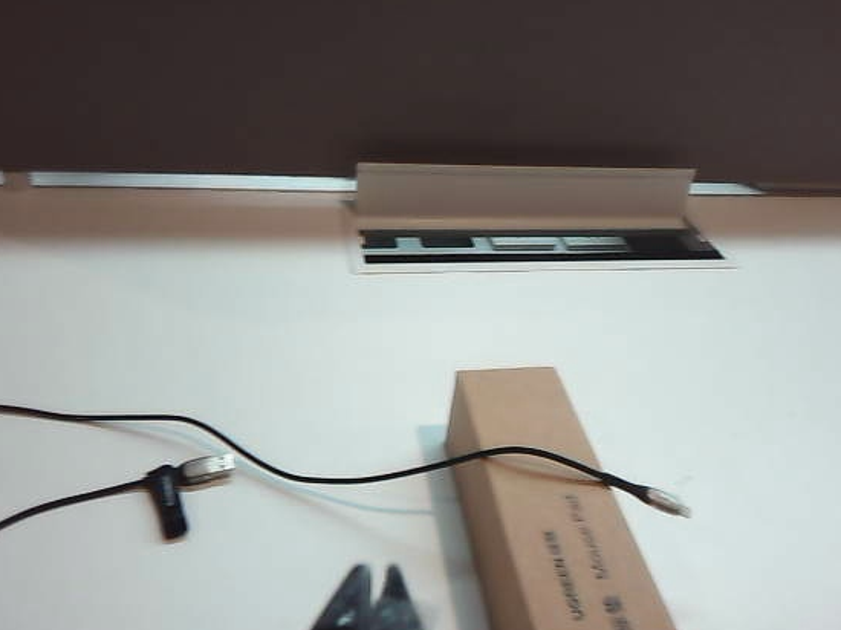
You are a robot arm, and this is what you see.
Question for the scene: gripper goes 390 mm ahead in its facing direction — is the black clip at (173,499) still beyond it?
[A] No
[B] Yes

A

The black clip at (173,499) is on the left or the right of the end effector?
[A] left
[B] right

A

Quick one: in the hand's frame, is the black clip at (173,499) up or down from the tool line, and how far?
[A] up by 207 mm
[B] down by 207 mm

B

